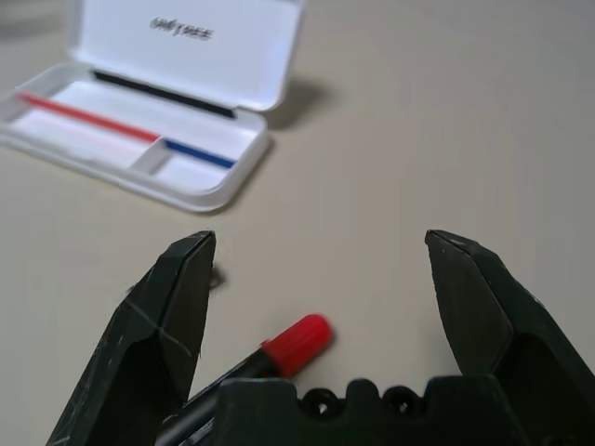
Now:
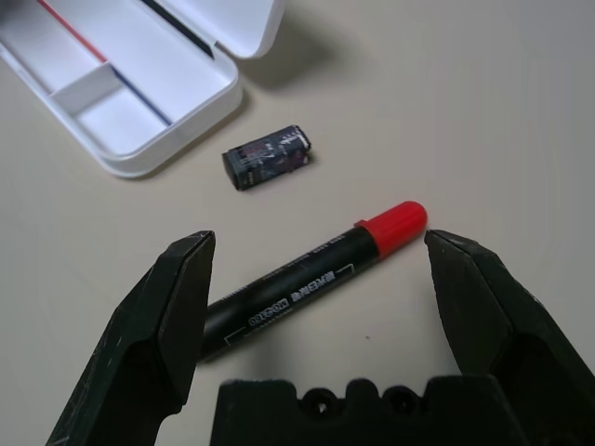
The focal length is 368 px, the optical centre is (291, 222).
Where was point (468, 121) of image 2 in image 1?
[366, 225]
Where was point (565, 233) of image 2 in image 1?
hidden
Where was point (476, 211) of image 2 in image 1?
[380, 313]
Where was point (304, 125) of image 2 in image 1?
hidden
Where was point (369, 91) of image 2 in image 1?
[274, 207]
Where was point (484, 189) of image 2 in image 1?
[386, 289]
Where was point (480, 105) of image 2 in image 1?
[376, 208]
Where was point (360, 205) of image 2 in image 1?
[268, 323]
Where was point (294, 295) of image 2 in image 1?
[195, 435]
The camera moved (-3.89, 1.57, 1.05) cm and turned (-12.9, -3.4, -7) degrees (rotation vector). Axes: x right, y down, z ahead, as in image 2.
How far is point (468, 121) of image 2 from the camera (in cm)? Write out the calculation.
In image 1: (366, 225)
Lens distortion: small
Without the rotation = (366, 225) rotated by (12.9, 3.4, 7) degrees = (395, 151)
Parallax in x = 395 - 468 = -73 px
Pixels from centre = 395 - 291 = 104 px
Depth = (focal length * move right - pixels from centre * move ahead) / parallax = (368 * (-3.89) - 104 * 1.05) / (-73) = (-1431.52 - 109.2) / (-73) = -1540.72 / (-73) = 21.1 cm
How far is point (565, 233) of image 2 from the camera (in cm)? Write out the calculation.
In image 1: hidden, so can't triangulate
Depth ≈ 17.9 cm
